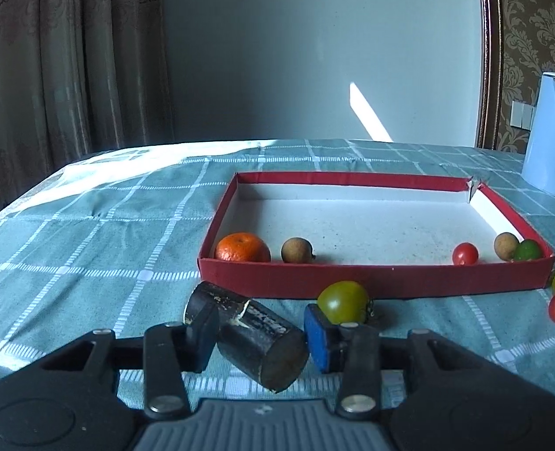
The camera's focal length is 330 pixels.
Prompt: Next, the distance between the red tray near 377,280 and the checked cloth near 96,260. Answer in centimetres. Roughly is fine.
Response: Roughly 25 centimetres in a straight line.

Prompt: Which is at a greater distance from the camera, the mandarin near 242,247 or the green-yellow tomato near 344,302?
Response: That's the mandarin.

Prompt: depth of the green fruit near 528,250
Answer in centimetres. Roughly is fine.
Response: I'd estimate 23 centimetres.

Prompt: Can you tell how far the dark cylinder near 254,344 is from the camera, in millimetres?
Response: The depth is 131 millimetres.

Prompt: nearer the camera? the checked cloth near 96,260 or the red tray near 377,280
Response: Going with the red tray.

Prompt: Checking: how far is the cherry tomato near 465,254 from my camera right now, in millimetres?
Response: It's roughly 253 millimetres from the lens.

